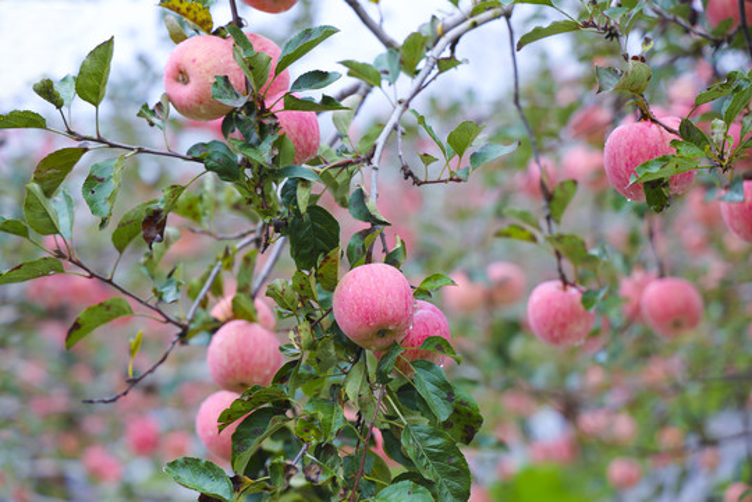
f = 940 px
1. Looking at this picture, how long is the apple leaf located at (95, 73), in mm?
Approx. 63 mm.
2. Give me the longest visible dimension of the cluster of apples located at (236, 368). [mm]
Approx. 172 mm.
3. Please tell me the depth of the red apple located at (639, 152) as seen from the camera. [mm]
Approx. 882 mm.
